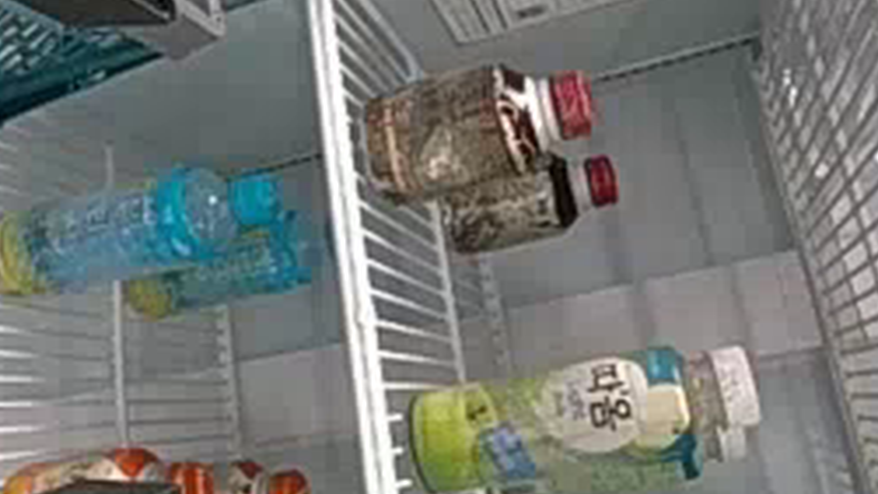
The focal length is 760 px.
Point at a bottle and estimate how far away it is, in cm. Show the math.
Position in the image: (512, 211)
Edges: (448, 234), (613, 174)
Size in the image = √((613 − 448)² + (234 − 174)²) = 176 px
Real size ≈ 12.7 cm
Distance from the camera = focal length × real size / size in the image = 760 × 12.7 / 176 = 54.8 cm
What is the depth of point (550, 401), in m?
0.389
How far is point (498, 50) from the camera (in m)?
0.625
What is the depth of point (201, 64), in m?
0.571
